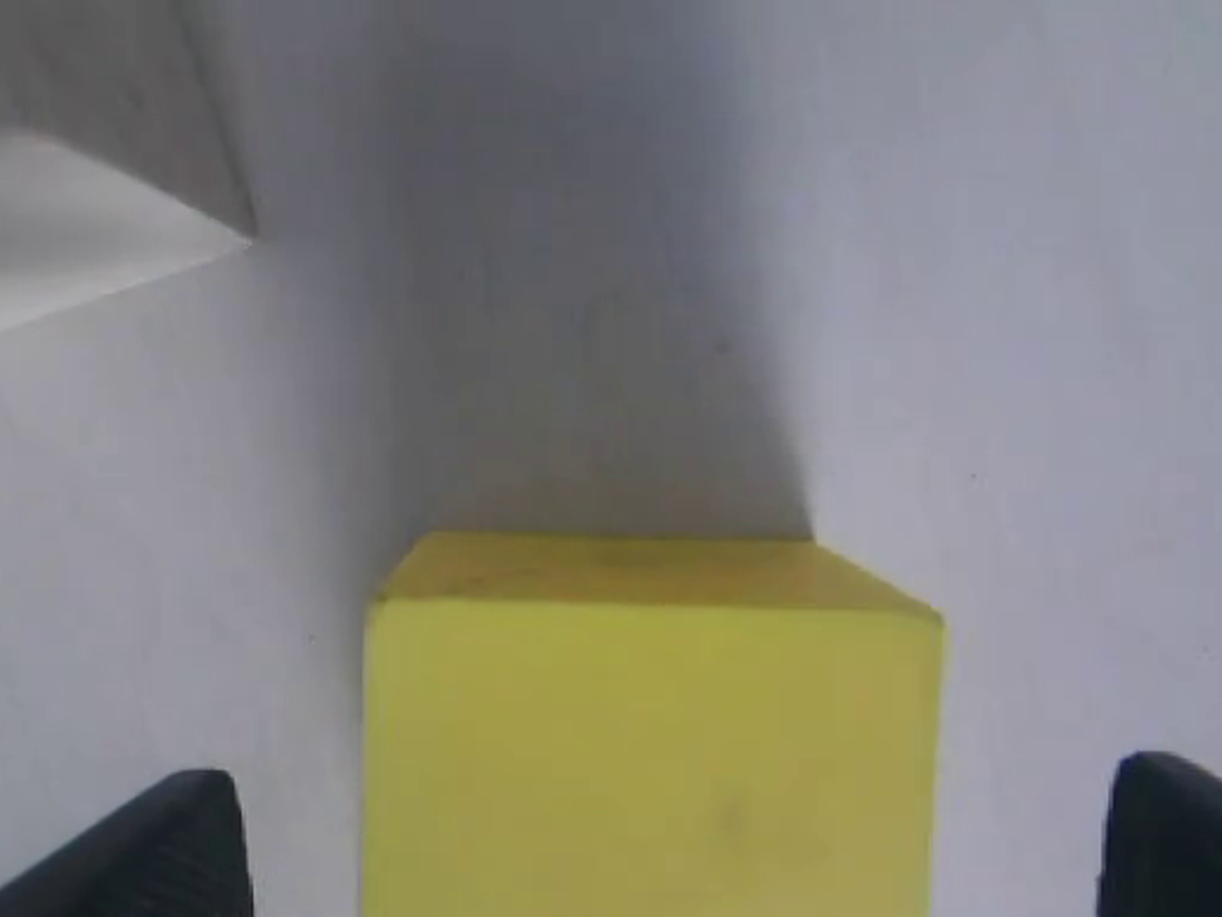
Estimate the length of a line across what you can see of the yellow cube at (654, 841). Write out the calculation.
True span ≈ 5.7 cm
Edge pixels: (365, 834), (926, 848)
Span in the image = sqrt((926 - 365)^2 + (848 - 834)^2) = 561 px
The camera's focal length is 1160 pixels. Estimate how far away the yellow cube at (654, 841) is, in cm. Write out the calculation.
Depth = focal length * true span / span in the image = 1160 * 5.7 / 561 = 11.8 cm
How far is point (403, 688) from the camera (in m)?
0.115
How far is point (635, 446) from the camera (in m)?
0.176
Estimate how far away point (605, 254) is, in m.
0.173
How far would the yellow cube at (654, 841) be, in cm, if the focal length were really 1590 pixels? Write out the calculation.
Depth = focal length * true span / span in the image = 1590 * 5.7 / 561 = 16.2 cm
